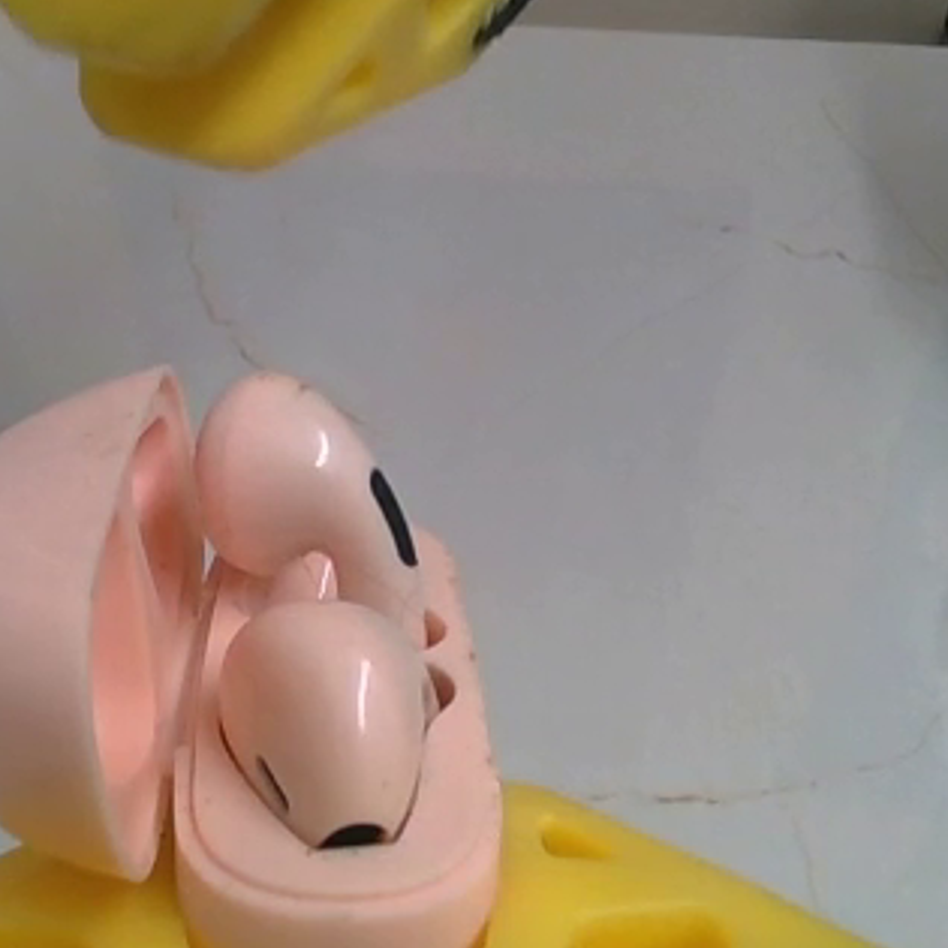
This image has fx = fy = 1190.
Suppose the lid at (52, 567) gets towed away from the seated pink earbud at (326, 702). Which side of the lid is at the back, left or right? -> Right.
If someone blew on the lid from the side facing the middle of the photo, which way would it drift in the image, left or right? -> Left.
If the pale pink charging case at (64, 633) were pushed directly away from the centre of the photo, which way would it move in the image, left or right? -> Left.
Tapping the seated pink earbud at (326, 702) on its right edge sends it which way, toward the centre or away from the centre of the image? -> Away from the centre.
